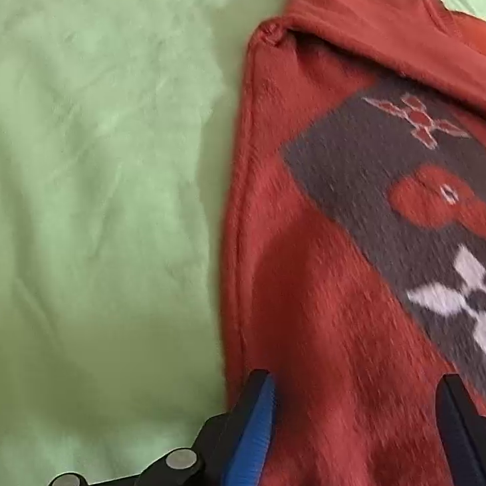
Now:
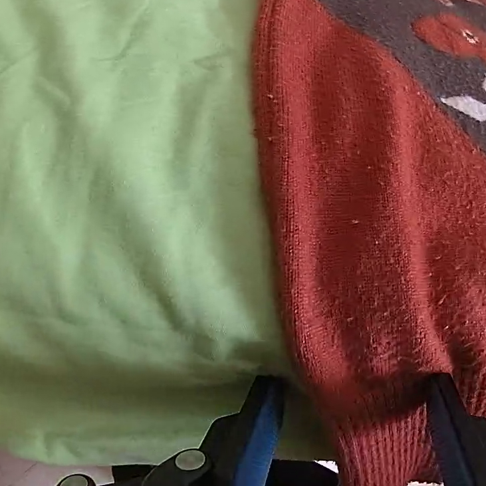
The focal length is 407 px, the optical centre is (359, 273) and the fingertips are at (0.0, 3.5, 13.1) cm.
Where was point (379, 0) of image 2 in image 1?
[357, 161]
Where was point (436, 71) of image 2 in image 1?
[406, 257]
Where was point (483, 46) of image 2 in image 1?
[462, 204]
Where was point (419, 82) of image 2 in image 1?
[385, 281]
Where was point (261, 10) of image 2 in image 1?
[231, 197]
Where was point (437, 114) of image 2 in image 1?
[401, 318]
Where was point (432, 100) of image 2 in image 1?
[397, 301]
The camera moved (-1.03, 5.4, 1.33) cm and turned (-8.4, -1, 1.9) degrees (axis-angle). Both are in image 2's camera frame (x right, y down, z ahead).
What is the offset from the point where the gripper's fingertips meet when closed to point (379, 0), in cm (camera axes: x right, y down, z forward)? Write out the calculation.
In image 1: (357, 161)
Lens distortion: too large to triangulate
Estimated depth ≈ 17.0 cm
Right of the camera ≈ 1.0 cm
Down from the camera ≈ -13.6 cm
Offset = (right, down, depth) − fingertips = (1.0, -13.6, 17.0) − (0.0, 3.5, 13.1) = (1.0, -17.1, 3.9) cm
Would the fingertips close on that exact spot? no
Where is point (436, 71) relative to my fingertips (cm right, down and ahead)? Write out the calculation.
In image 1: (406, 257)
Lens distortion: too large to triangulate
Estimated depth ≈ 15.6 cm
Right of the camera ≈ 3.3 cm
Down from the camera ≈ -8.6 cm
Offset = (right, down, depth) − fingertips = (3.3, -8.6, 15.6) − (0.0, 3.5, 13.1) = (3.3, -12.1, 2.5) cm
Would the fingertips close on that exact spot? no
